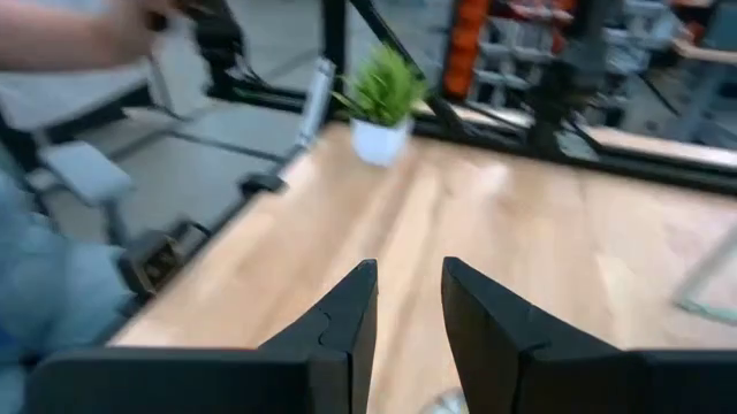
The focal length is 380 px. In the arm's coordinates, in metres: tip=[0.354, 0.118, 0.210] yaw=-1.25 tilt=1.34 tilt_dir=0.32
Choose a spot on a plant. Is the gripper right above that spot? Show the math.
Plant: at (387, 87)
Going straight down, the gripper lands: below the picture
Offset right in the picture ≈ 0.011 m
Offset up in the picture ≈ 0.415 m
Picture right, in the arm's axes = (cos(yaw), sin(yaw)) = (cos(-1.25), sin(-1.25)) = (0.315, -0.949)
Picture up, in the arm's axes = (-sin(yaw), cos(yaw)) = (0.949, 0.315)
Move = offset right × picture right + offset up × picture up = 0.011 × (0.315, -0.949) + 0.415 × (0.949, 0.315) = (0.397, 0.120) m
New position = tip + move = (0.354, 0.118) + (0.397, 0.120) = (0.751, 0.238) m
Length of the move = √(0.397² + 0.120²) = 0.415 m
Lined up (within 0.02 m)? 0.415 ≥ 0.02, so no
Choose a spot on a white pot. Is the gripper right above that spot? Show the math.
White pot: at (380, 142)
Going straight down, the gripper lands: below the picture
Offset right in the picture ≈ 0.007 m
Offset up in the picture ≈ 0.416 m
Picture right, in the arm's axes = (cos(yaw), sin(yaw)) = (cos(-1.25), sin(-1.25)) = (0.315, -0.949)
Picture up, in the arm's axes = (-sin(yaw), cos(yaw)) = (0.949, 0.315)
Move = offset right × picture right + offset up × picture up = 0.007 × (0.315, -0.949) + 0.416 × (0.949, 0.315) = (0.397, 0.124) m
New position = tip + move = (0.354, 0.118) + (0.397, 0.124) = (0.751, 0.242) m
Length of the move = √(0.397² + 0.124²) = 0.416 m
Lined up (within 0.02 m)? 0.416 ≥ 0.02, so no
